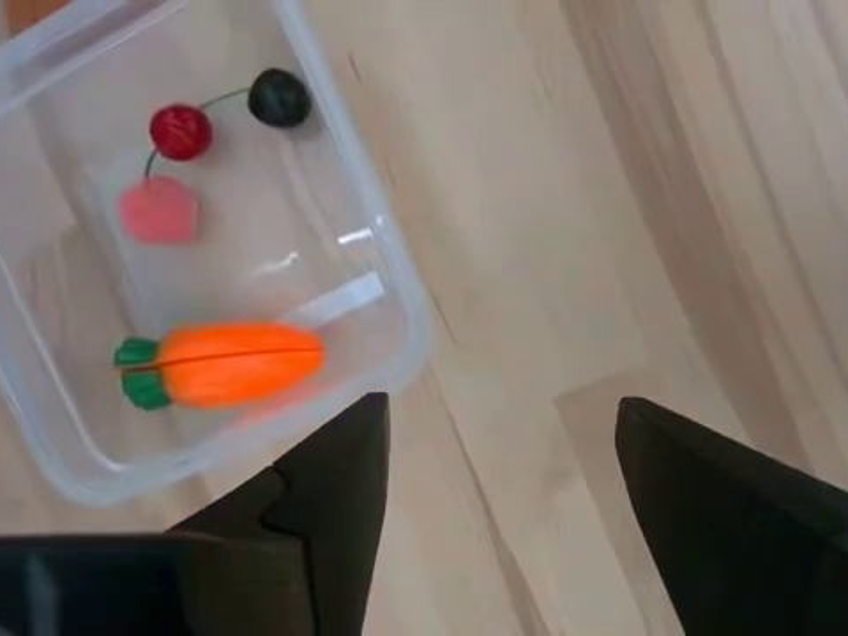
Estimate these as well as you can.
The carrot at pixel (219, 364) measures 3.6 centimeters across.
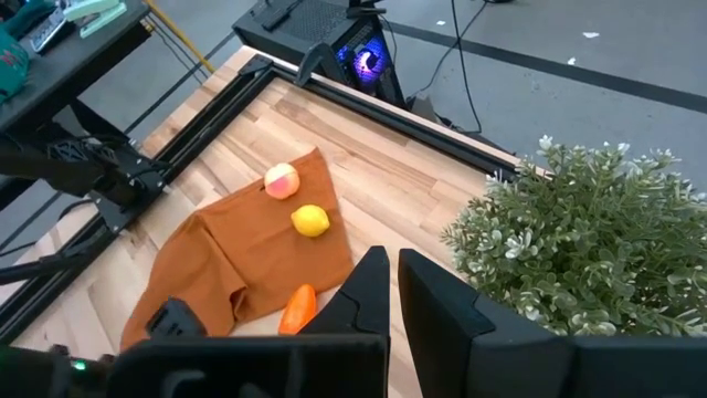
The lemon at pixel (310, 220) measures 4.5 centimeters across.
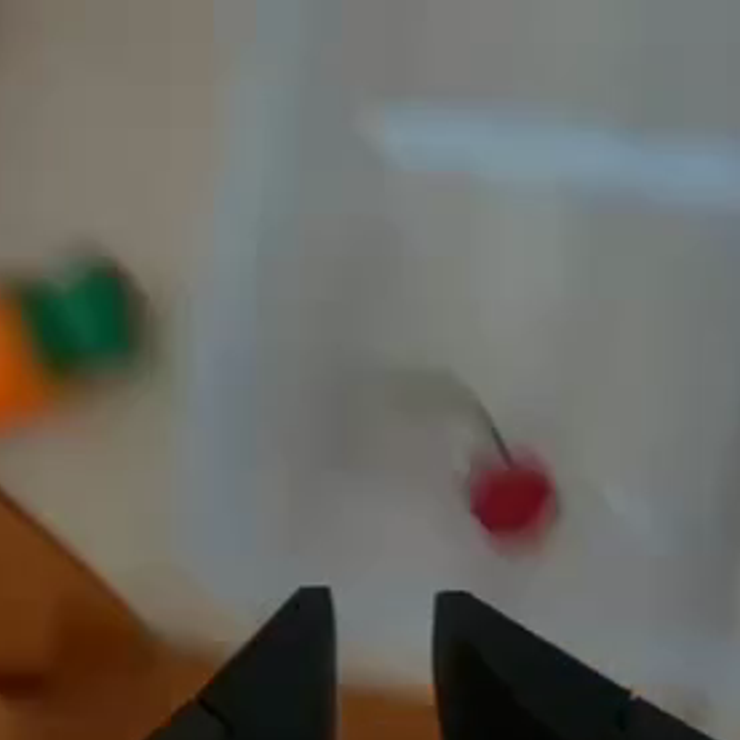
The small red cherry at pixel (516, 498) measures 2.4 centimeters across.
